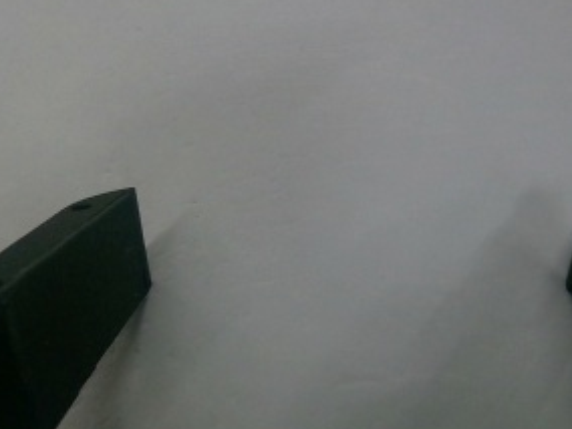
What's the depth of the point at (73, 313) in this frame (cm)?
6.9

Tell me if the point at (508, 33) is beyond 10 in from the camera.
No

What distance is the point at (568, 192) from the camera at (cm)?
10.1

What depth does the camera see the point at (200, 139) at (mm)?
114

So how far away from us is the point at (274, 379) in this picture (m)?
0.089

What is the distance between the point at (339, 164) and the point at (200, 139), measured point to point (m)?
0.036

